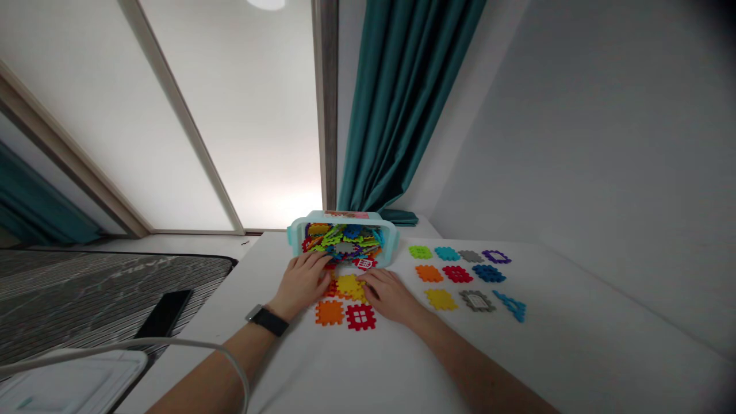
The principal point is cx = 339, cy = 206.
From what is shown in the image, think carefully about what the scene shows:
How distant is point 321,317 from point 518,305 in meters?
0.407

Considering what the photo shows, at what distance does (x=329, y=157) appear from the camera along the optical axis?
1.013m

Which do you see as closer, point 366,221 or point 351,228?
point 366,221

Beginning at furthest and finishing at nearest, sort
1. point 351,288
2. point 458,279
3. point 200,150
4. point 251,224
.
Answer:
1. point 251,224
2. point 200,150
3. point 458,279
4. point 351,288

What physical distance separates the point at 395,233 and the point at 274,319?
1.014 feet

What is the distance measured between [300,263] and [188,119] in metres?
1.201

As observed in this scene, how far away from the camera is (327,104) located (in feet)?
2.733

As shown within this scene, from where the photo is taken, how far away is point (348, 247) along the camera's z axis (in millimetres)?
457

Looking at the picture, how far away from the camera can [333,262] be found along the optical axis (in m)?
0.442

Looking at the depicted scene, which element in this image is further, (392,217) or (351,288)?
(392,217)

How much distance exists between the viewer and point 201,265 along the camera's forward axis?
0.683 meters

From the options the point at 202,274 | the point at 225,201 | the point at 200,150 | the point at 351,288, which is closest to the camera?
the point at 351,288

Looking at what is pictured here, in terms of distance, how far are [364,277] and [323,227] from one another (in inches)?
7.70

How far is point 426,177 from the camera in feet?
3.589

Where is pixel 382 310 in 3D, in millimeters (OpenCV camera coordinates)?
(81, 263, 341)

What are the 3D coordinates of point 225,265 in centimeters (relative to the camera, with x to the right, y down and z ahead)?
(-43.9, 30.1, 68.5)

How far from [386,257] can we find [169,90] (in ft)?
4.475

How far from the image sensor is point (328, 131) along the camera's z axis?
91.2cm

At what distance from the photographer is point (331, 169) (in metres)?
1.061

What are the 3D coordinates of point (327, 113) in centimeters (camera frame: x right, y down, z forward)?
(-5.8, -58.7, 85.6)

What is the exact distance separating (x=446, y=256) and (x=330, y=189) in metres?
0.814

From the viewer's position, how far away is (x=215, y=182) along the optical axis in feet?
4.156

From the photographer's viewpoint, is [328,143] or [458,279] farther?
[328,143]
